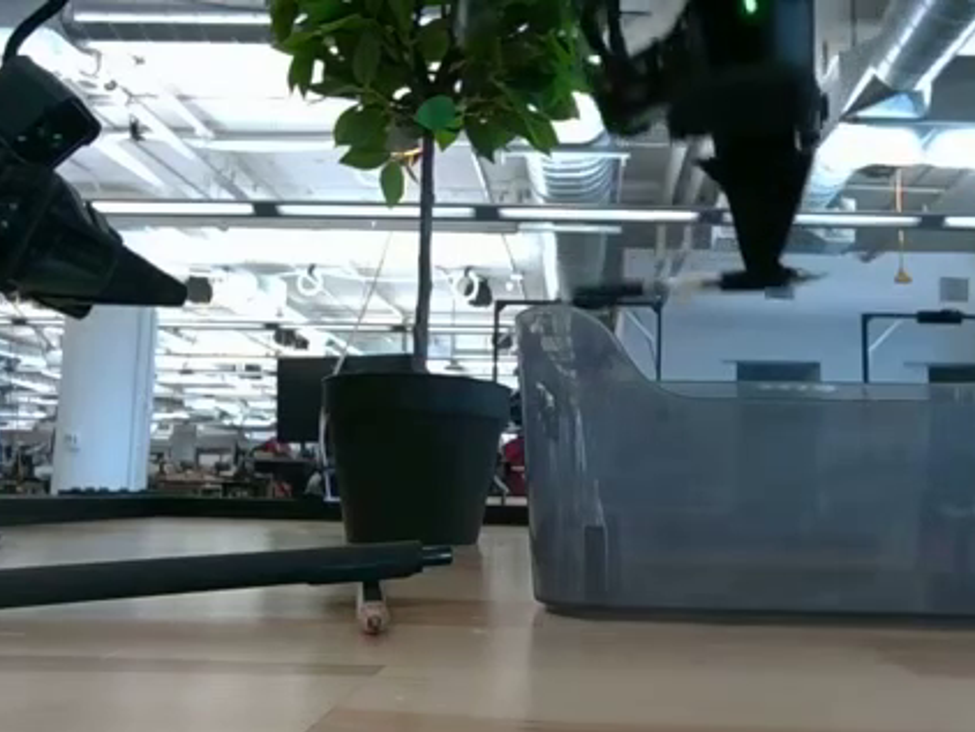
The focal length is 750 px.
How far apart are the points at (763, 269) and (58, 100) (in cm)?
37.7
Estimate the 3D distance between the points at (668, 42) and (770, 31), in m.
0.048
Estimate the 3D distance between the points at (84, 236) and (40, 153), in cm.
6.6
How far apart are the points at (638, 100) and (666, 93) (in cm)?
1.4
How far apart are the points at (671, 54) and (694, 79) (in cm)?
7.0
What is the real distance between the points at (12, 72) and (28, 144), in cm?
3.5
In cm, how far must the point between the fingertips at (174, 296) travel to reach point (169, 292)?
0.5
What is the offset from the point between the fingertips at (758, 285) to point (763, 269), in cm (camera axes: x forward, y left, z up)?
-1.4, 0.1, 0.6
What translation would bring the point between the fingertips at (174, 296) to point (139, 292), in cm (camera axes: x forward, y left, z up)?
-1.2, 1.3, 0.1
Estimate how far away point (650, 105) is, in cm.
37.7
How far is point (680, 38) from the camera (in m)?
0.366
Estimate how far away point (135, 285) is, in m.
0.408
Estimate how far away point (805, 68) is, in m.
0.295
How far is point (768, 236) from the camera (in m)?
0.386
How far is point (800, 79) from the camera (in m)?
0.294
